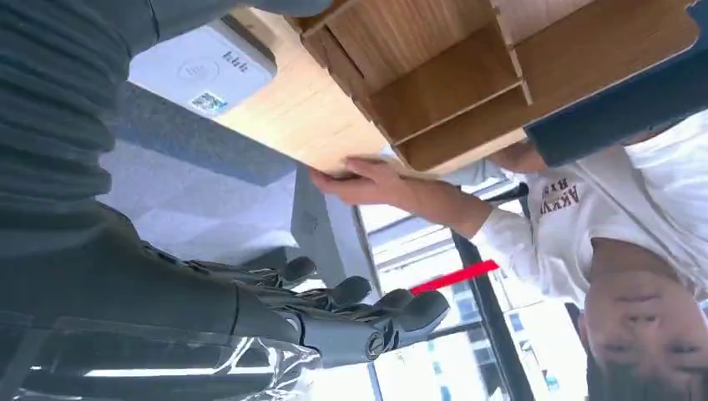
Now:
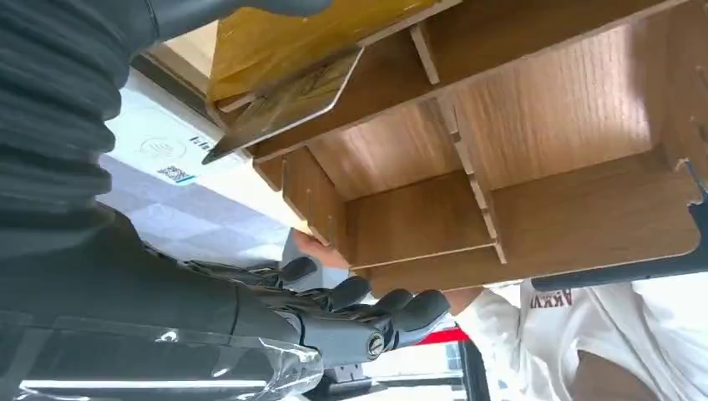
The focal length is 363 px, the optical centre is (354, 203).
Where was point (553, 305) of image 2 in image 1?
[562, 206]
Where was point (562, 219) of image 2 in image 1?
[574, 55]
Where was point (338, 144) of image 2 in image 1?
[364, 27]
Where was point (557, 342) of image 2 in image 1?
[571, 237]
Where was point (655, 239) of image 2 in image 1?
[661, 45]
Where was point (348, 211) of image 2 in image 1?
[380, 100]
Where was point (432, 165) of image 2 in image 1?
[451, 32]
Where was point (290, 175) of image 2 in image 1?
[330, 58]
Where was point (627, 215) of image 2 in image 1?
[632, 34]
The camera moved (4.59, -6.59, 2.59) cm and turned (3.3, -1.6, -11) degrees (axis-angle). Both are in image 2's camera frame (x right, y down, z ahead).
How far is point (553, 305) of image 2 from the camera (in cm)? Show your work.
In image 1: (562, 206)
Lens distortion: small
Without the rotation = (562, 206) rotated by (-3.3, 1.6, 11) degrees = (570, 269)
Disparity in y = 269 - 305 = -36 px
Pixels from centre = 269 - 203 = 66 px
Depth = (focal length · move down - pixels from centre · move ahead) / disparity = (363 · (-6.59) - 66 · 2.59) / (-36) = (-2392.17 - 170.94) / (-36) = -2563.11 / (-36) = 71.2 cm
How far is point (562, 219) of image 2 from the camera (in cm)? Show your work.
In image 1: (574, 55)
Lens distortion: small
Without the rotation = (574, 55) rotated by (-3.3, 1.6, 11) degrees = (606, 121)
Disparity in y = 121 - 219 = -98 px
Pixels from centre = 121 - 203 = -82 px
Depth = (focal length · move down - pixels from centre · move ahead) / disparity = (363 · (-6.59) - (-82) · 2.59) / (-98) = (-2392.17 - (-212.38)) / (-98) = -2179.79 / (-98) = 22.2 cm
